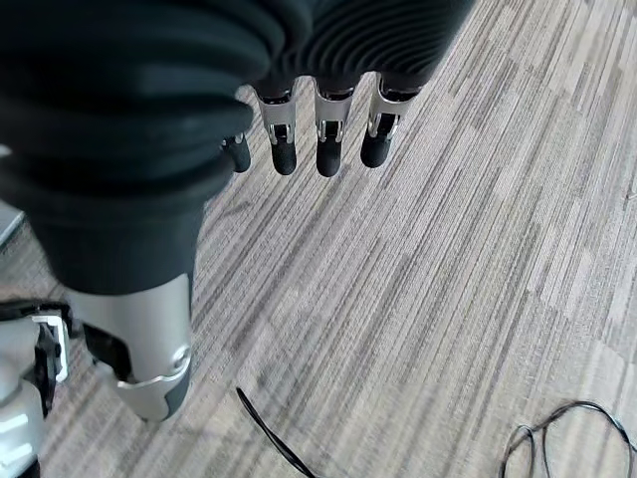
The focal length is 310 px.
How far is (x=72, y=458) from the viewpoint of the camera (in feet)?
1.37

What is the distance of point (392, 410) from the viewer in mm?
516

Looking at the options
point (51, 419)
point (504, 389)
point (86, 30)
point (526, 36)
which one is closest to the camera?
point (86, 30)

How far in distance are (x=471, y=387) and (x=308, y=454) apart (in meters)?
0.31

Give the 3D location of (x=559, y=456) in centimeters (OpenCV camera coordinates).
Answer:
(47.1, 37.0, 56.8)

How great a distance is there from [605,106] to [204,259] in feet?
3.40

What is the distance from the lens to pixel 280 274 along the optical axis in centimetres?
51.5

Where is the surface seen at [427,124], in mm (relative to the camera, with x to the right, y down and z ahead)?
(254, -263, 640)

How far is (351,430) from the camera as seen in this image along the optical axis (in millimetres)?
496

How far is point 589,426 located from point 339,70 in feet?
2.74

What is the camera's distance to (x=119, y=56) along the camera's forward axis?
0.04 m

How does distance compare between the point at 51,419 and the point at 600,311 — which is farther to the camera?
the point at 600,311

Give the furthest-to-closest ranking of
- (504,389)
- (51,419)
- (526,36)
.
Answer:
(526,36) → (504,389) → (51,419)

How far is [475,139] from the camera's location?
660mm

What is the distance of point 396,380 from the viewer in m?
0.53

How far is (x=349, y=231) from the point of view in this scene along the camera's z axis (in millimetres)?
557

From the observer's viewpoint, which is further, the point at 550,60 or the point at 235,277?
the point at 550,60

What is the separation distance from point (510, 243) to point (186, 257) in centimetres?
71.5

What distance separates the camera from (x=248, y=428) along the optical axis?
0.46 metres

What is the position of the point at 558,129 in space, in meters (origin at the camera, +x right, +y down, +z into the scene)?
(0.590, -0.287, 0.721)

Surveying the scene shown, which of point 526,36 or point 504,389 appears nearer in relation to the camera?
point 504,389

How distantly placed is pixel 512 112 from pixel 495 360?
53.8cm

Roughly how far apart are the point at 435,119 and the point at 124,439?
77.1 cm
